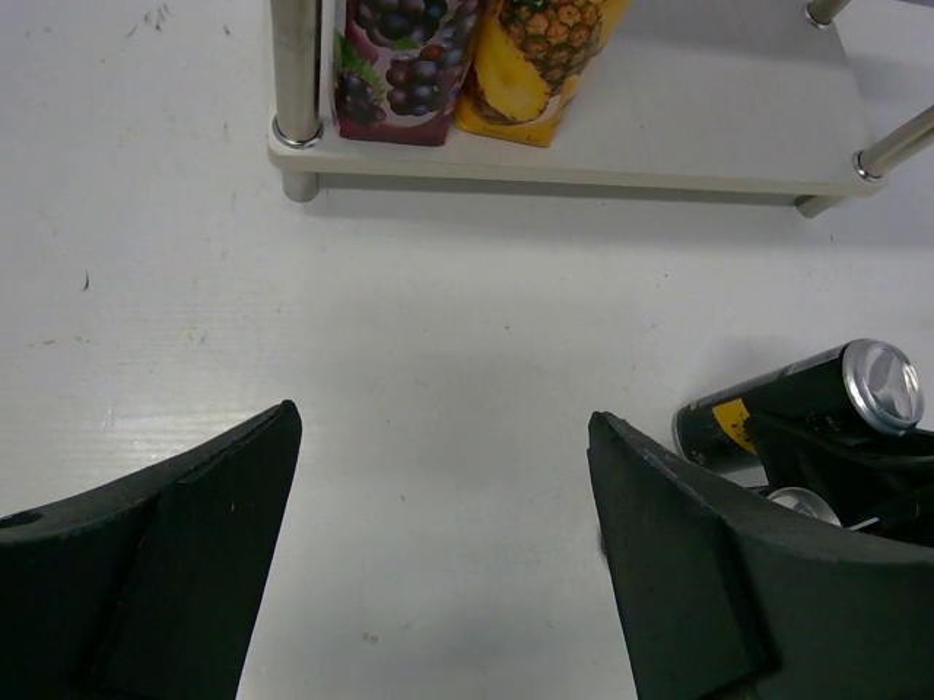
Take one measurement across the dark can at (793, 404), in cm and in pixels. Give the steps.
Physical span ≈ 15.1 cm
Endpoints: (673, 430), (916, 379)
Apparent span = sqrt((916 - 673)^2 + (430 - 379)^2) = 248 px
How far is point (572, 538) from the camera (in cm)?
38.8
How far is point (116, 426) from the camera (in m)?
0.339
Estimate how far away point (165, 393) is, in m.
0.351
